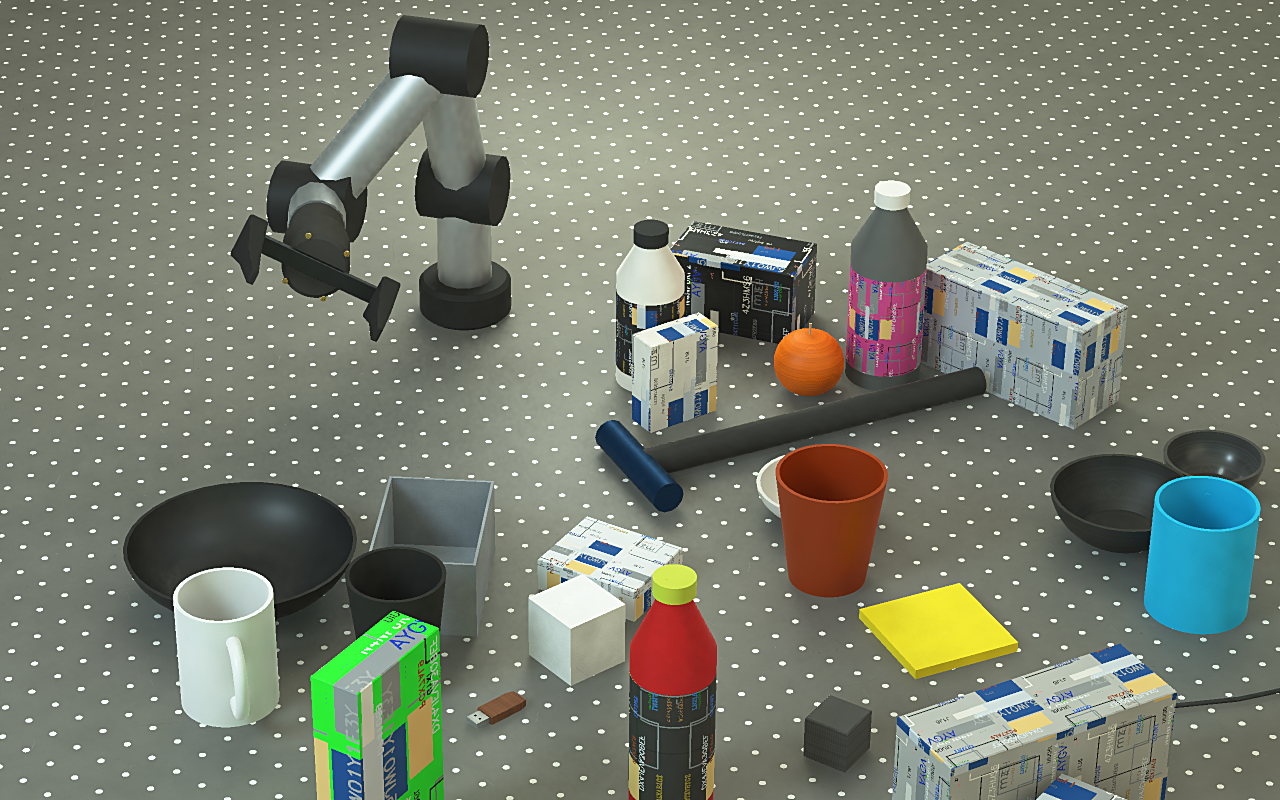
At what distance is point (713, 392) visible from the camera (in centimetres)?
266.9

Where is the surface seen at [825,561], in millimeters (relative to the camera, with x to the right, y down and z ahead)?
(143, 124, 2415)

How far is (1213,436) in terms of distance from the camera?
8.511 feet

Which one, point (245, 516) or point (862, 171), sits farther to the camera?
point (862, 171)

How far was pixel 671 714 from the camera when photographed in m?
2.138

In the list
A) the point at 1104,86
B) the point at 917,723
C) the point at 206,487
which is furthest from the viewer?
the point at 1104,86

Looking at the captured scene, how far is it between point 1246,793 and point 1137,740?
0.120 meters

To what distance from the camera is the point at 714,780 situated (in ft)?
7.335

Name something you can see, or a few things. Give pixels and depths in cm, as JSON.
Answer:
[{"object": "tile", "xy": [938, 630], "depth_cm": 238.5}, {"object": "cube", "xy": [576, 629], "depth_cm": 231.2}]

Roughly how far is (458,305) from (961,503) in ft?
1.662

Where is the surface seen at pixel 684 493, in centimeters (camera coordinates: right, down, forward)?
(3.6, 7.6, 256.6)

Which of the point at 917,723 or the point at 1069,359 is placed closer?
the point at 917,723

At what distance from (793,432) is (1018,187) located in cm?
54.7

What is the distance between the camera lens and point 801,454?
8.025 ft

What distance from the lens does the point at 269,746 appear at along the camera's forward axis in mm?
2266

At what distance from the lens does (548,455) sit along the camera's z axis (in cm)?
261.5

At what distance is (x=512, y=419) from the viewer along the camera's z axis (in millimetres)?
2665

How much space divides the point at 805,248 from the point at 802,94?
1.582 ft
